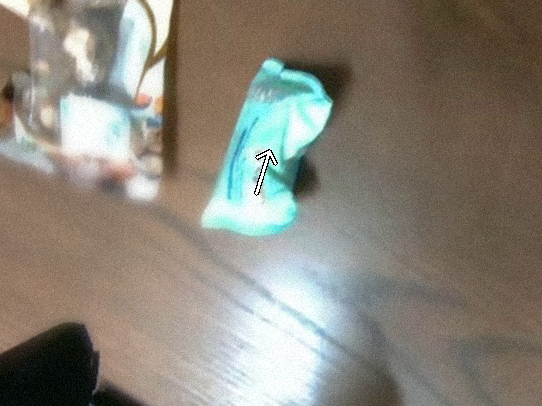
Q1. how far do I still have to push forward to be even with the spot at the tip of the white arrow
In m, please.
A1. 0.223

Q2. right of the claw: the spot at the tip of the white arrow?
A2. Nope

